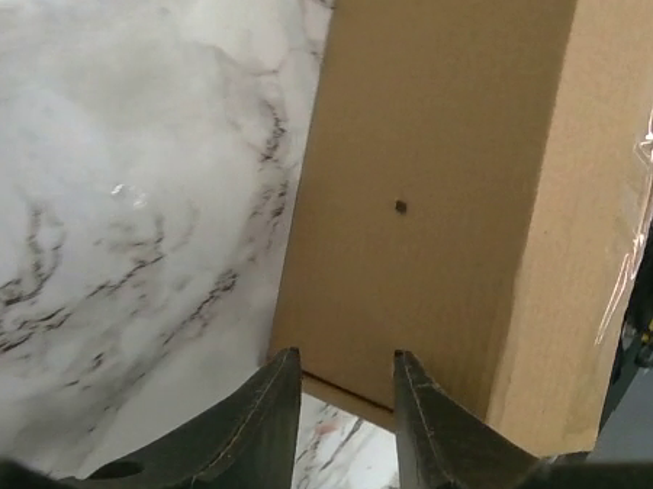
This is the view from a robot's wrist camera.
What's the sideways correction so the jaws line up with the express box at pixel 467,154?
Answer:
right 3.2 cm
Given the gripper's current pointing direction, how far ahead of the fingertips is the express box at pixel 467,154?
Answer:
4.2 cm
